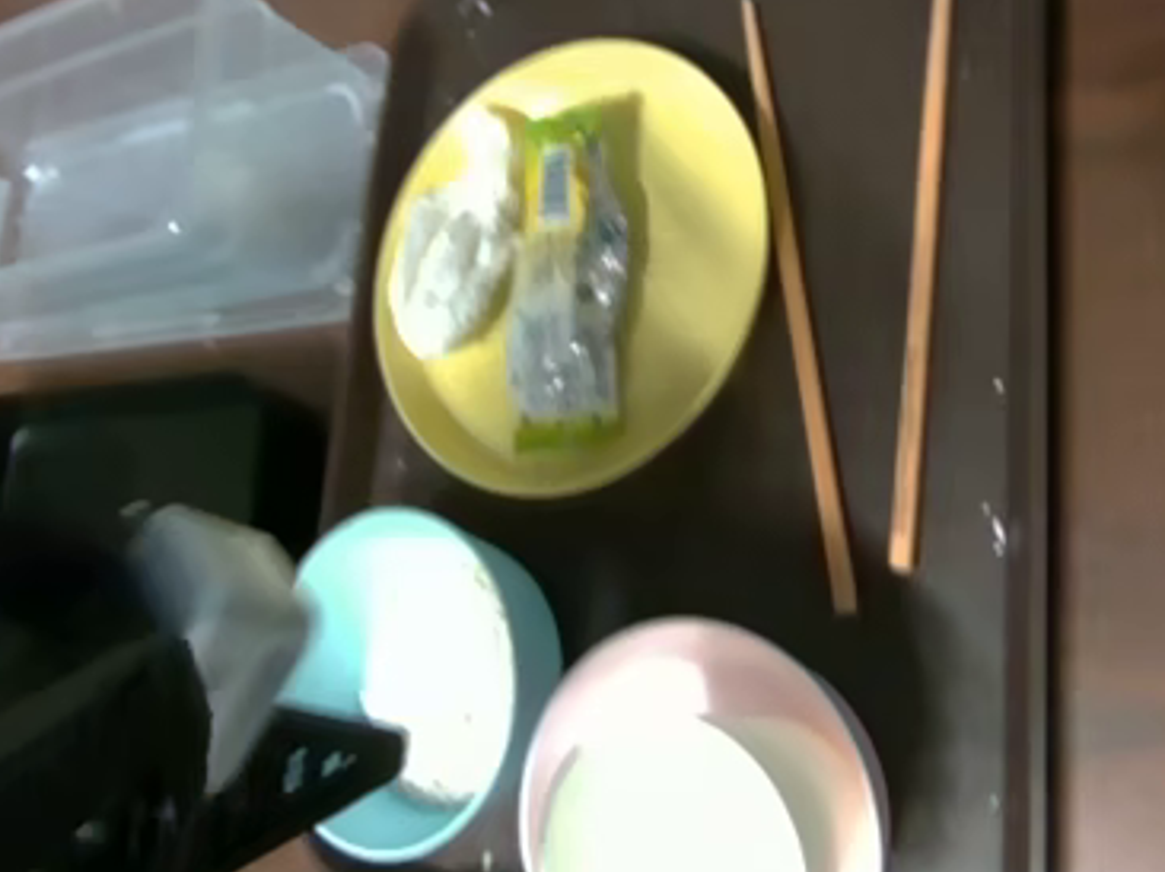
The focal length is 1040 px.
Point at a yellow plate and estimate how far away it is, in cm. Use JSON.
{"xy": [685, 170], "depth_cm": 40.0}
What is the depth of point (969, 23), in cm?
36.4
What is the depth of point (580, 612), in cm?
38.6
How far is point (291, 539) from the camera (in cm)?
44.7
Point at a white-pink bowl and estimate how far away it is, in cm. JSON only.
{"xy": [685, 666], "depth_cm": 32.2}
